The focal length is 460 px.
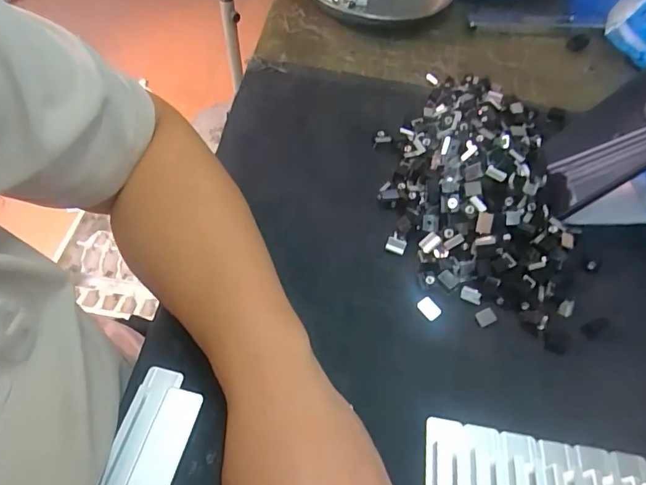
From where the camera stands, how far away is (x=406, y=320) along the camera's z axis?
1.217ft

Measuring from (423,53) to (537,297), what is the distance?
379 millimetres

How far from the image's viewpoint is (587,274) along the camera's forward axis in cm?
41.3

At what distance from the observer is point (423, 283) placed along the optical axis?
0.38 m

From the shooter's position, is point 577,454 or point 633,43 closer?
point 577,454

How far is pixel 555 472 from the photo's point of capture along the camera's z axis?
0.30m

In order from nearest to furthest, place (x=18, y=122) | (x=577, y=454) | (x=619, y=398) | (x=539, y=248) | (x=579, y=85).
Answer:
(x=18, y=122) → (x=577, y=454) → (x=619, y=398) → (x=539, y=248) → (x=579, y=85)

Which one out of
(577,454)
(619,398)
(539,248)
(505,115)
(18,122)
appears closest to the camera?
(18,122)

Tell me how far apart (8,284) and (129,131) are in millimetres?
127

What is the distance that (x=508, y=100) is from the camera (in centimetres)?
54.4

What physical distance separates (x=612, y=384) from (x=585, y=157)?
196mm

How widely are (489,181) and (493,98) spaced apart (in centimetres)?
18.4

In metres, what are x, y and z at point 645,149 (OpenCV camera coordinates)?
(0.258, -0.074, 0.372)

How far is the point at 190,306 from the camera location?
1.038ft

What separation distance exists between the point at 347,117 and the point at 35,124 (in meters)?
0.32

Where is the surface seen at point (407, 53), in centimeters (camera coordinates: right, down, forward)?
(10.9, -24.4, 60.4)

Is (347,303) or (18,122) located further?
(347,303)

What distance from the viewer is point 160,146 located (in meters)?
0.34

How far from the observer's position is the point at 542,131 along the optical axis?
0.51m

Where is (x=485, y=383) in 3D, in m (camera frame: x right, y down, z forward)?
(0.124, 0.108, 0.346)

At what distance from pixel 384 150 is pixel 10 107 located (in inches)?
12.93

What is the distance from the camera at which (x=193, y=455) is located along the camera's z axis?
0.30 m

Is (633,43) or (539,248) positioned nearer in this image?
(539,248)
